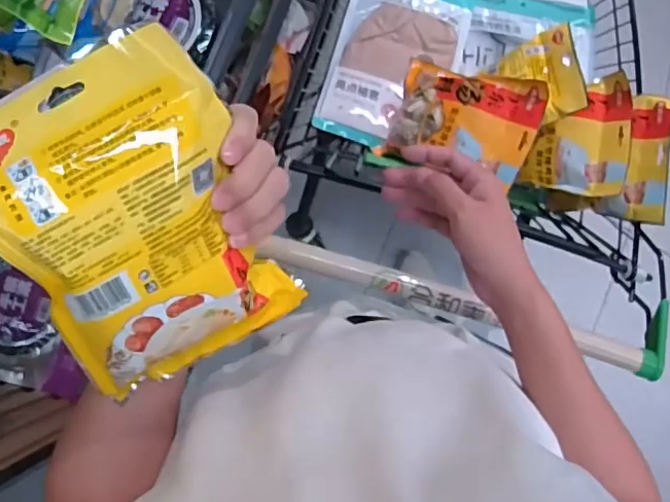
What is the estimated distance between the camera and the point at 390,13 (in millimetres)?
978

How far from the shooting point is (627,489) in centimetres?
41.8

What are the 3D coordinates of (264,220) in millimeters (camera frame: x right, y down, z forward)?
(-44, -19, 397)

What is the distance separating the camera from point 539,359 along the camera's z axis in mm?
481

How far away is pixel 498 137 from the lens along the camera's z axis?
2.711 feet

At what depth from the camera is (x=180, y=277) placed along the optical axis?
0.369 meters

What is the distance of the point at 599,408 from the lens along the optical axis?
459 mm

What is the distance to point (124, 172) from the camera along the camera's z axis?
0.337 metres

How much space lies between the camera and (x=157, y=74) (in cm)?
33.5

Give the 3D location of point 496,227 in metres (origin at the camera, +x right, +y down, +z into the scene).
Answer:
(0.134, -0.021, 0.512)

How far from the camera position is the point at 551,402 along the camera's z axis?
0.462 m
